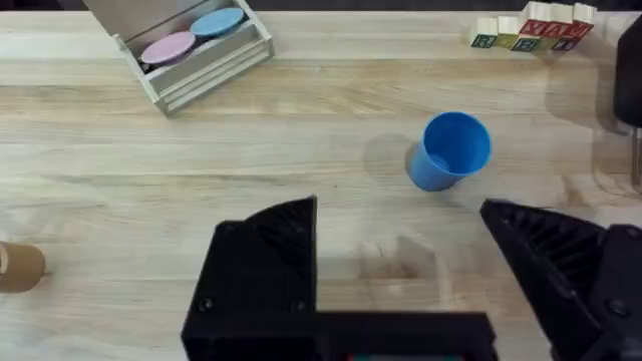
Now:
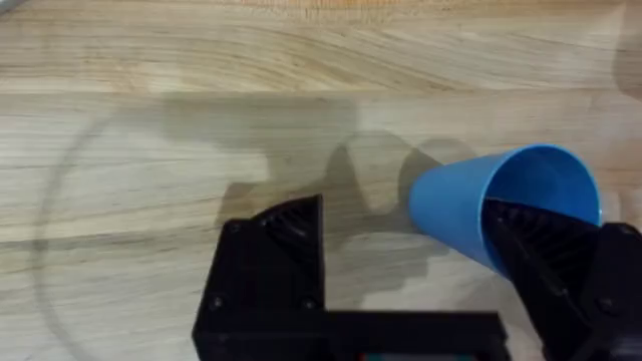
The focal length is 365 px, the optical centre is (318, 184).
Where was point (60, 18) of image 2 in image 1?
[246, 84]
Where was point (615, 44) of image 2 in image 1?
[544, 90]
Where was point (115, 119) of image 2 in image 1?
[263, 124]
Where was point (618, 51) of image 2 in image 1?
[547, 93]
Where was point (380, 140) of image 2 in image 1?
[393, 138]
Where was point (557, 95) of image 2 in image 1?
[505, 117]
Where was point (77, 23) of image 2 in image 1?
[252, 86]
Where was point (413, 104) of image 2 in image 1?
[412, 120]
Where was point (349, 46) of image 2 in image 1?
[376, 93]
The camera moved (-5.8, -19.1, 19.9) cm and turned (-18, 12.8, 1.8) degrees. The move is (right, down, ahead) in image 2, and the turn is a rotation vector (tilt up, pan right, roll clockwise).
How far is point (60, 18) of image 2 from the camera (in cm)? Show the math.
Same point in image 1: (246, 84)
Lens distortion: small
Without the rotation = (246, 84) rotated by (18, -12.8, -1.8) degrees = (129, -67)
Parallax in y = -67 - 18 = -85 px
Pixels from centre = -67 - 184 = -251 px
Depth = (focal length × move down - pixels from centre × move ahead) / parallax = (365 × (-19.1) - (-251) × 19.9) / (-85) = (-6971.5 - (-4994.9)) / (-85) = -1976.6 / (-85) = 23.3 cm
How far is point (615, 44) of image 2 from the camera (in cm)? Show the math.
Same point in image 1: (544, 90)
Lens distortion: small
Without the rotation = (544, 90) rotated by (18, -12.8, -1.8) degrees = (460, -35)
Parallax in x = 460 - 615 = -155 px
Pixels from centre = 460 - 318 = 142 px
Depth = (focal length × move right - pixels from centre × move ahead) / parallax = (365 × (-5.8) - 142 × 19.9) / (-155) = (-2117 - 2825.8) / (-155) = -4942.8 / (-155) = 31.9 cm
